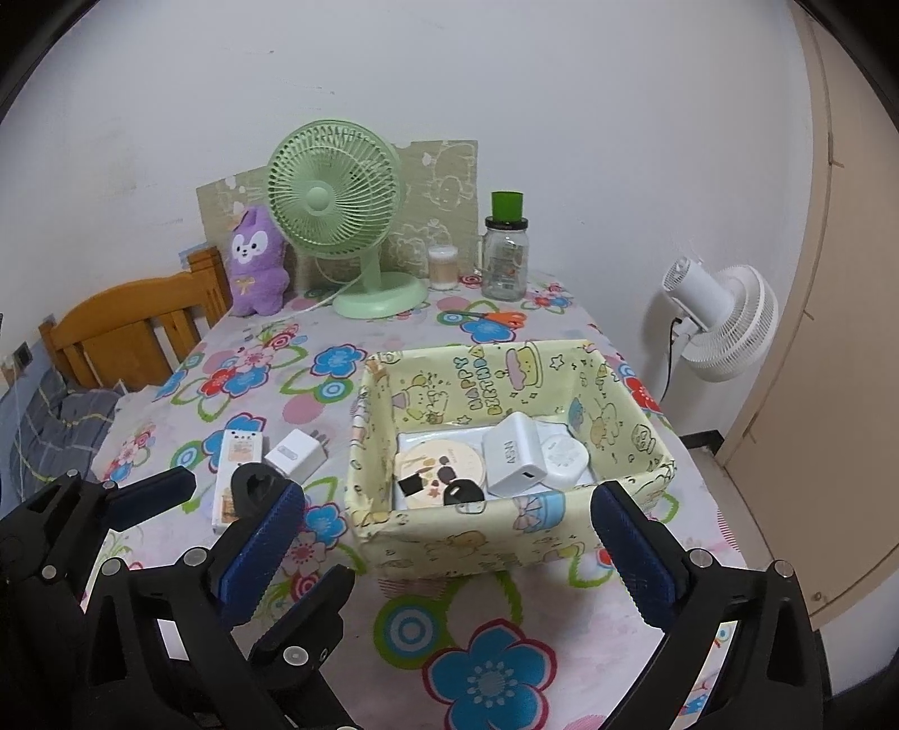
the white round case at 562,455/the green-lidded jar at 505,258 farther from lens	The green-lidded jar
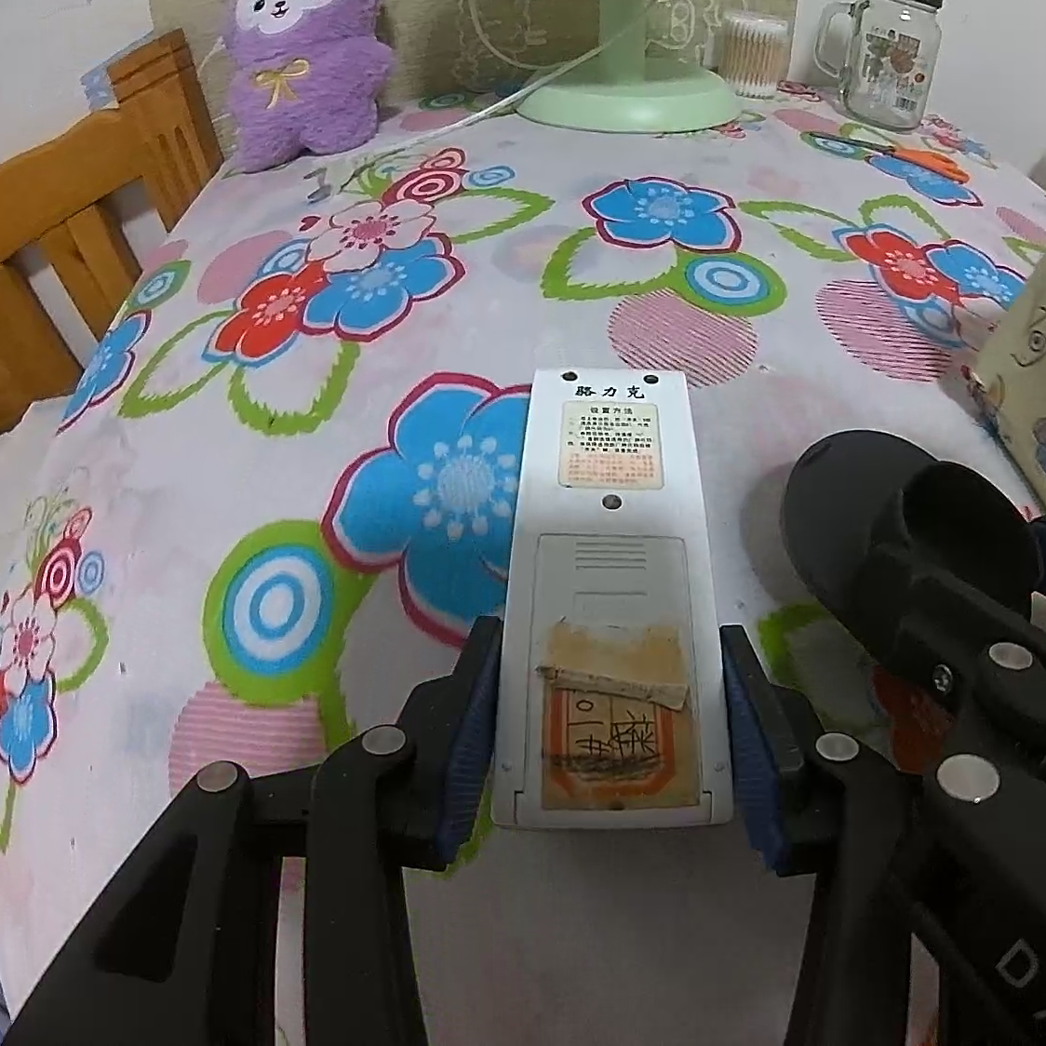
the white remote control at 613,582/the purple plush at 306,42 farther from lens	The purple plush
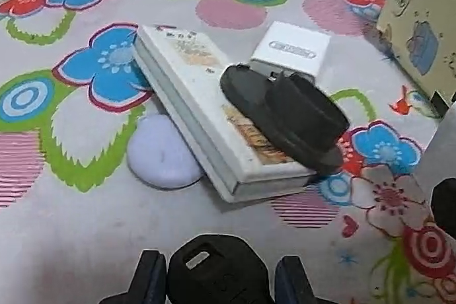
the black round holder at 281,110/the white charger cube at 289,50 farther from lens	The white charger cube
